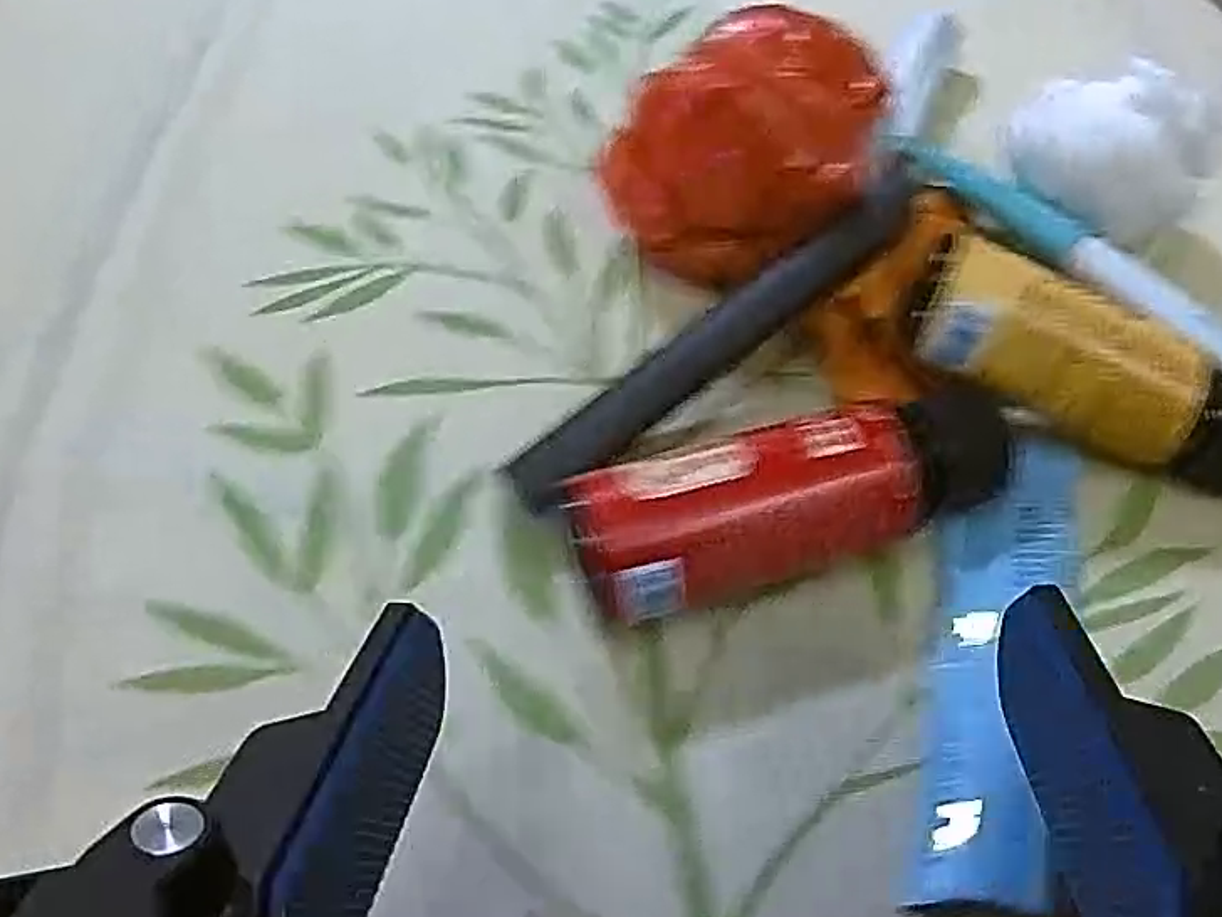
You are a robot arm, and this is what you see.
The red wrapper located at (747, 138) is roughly 4.0 cm across.
